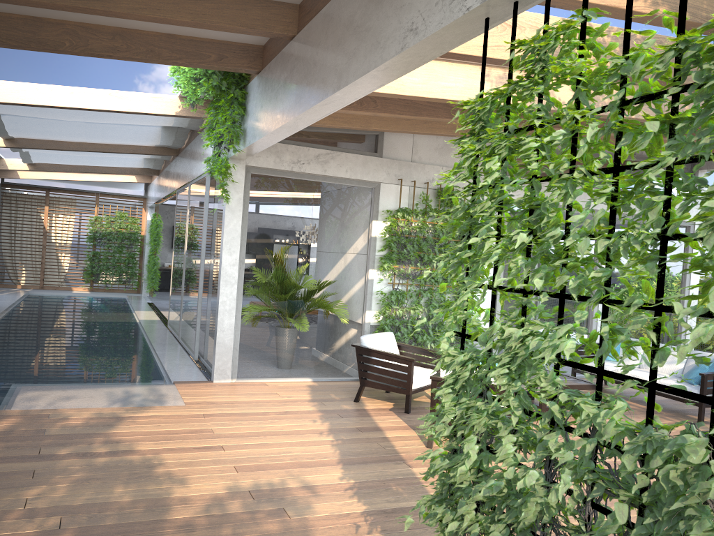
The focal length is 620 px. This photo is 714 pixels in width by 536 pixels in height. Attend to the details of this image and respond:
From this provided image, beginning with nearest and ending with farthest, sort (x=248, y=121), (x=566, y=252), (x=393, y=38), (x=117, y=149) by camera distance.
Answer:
(x=566, y=252) < (x=393, y=38) < (x=248, y=121) < (x=117, y=149)

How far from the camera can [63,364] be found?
8307 mm

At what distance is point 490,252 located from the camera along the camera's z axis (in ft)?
8.09

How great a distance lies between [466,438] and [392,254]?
582 centimetres

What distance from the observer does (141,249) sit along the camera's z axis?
64.9ft

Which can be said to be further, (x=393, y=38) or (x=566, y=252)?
(x=393, y=38)

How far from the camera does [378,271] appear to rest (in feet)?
27.2

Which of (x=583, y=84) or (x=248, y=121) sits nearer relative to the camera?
(x=583, y=84)

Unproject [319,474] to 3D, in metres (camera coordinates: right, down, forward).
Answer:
(-0.28, 1.54, 4.60)

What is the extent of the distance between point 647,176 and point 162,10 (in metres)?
4.14

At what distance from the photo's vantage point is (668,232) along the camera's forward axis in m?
1.73

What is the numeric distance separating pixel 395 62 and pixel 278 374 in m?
5.24

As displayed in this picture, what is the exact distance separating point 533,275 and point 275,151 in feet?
19.2

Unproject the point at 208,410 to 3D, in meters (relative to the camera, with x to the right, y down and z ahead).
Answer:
(-1.48, 1.42, 6.18)

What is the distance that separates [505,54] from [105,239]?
56.3 feet

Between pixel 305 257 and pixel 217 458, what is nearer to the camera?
pixel 217 458

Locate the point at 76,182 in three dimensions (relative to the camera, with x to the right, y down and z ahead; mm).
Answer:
(-8637, -2629, 19029)

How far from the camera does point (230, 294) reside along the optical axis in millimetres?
7498

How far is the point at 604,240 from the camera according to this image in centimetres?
193

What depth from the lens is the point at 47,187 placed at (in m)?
18.7

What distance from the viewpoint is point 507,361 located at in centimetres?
224

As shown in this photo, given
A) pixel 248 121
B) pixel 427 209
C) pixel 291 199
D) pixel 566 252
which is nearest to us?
pixel 566 252

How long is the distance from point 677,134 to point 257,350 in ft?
21.3
